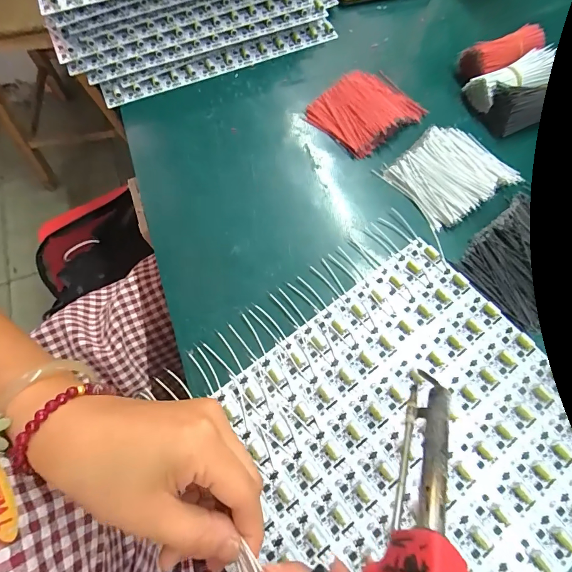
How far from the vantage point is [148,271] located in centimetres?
42.2

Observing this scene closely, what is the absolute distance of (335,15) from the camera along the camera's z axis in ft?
1.492

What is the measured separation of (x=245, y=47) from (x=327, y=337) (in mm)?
362

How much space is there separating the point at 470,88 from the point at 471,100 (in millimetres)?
13

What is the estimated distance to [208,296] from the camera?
12.94 inches

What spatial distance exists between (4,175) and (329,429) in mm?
1516

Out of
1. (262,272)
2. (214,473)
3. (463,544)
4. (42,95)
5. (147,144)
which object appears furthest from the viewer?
(42,95)

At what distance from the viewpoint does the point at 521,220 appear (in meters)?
0.332

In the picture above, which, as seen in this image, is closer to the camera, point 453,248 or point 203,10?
point 453,248

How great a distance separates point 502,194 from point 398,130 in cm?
12.7

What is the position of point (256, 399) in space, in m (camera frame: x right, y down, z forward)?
(-0.023, 0.091, 0.290)

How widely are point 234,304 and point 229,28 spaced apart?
33.0cm

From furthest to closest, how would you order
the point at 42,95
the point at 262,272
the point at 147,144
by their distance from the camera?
1. the point at 42,95
2. the point at 147,144
3. the point at 262,272

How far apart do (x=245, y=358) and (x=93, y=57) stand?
0.368 m

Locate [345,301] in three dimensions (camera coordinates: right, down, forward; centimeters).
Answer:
(5.3, 1.4, 32.3)

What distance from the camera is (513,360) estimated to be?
299mm

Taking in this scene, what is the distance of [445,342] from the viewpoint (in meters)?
0.306

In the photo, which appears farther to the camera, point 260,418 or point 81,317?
point 81,317

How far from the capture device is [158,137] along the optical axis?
403 mm

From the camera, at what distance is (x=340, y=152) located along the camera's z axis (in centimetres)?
38.6

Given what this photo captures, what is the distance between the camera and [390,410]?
28.6 centimetres

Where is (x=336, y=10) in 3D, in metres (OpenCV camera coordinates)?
(0.064, -0.349, 0.460)

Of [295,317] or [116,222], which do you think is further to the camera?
[116,222]
